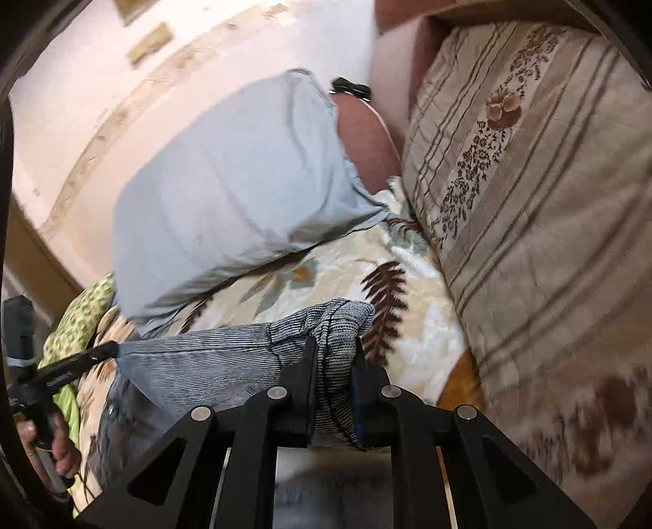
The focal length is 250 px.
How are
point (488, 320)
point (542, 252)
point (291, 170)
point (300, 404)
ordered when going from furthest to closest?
point (291, 170) > point (488, 320) > point (542, 252) > point (300, 404)

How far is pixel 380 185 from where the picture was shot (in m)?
0.46

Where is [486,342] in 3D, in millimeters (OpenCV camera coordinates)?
(141, 58, 191)

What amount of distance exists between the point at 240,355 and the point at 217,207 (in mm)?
339

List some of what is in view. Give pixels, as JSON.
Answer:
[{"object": "pants", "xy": [330, 326]}, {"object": "green patterned cloth", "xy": [78, 322]}]

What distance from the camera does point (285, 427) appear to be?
0.218ft

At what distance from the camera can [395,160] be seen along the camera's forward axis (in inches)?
18.95

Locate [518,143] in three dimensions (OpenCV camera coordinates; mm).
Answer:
(170, -122, 154)

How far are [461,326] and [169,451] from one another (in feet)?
0.90

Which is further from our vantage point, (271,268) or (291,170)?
(271,268)

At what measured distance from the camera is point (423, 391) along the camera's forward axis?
219 millimetres

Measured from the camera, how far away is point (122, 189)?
0.48 m

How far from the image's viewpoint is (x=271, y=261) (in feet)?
1.41

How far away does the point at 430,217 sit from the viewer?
31.7cm

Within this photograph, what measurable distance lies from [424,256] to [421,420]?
289 mm

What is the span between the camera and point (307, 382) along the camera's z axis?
0.09 metres

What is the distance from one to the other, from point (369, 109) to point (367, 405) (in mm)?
615

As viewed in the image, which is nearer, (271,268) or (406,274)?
(406,274)
